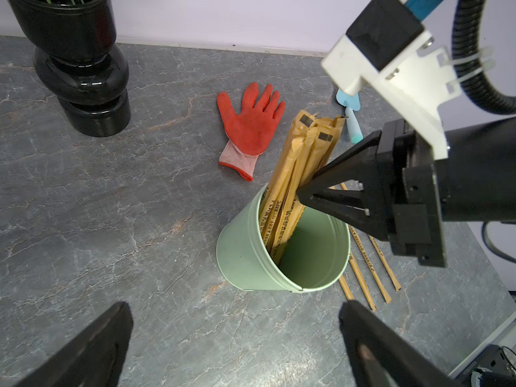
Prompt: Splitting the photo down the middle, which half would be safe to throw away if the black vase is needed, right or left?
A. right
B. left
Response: A

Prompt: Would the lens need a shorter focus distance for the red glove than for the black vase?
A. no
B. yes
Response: A

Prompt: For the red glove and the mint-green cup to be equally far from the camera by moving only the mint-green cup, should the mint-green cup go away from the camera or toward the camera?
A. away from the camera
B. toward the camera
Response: A

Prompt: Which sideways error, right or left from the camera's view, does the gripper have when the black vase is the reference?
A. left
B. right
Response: B

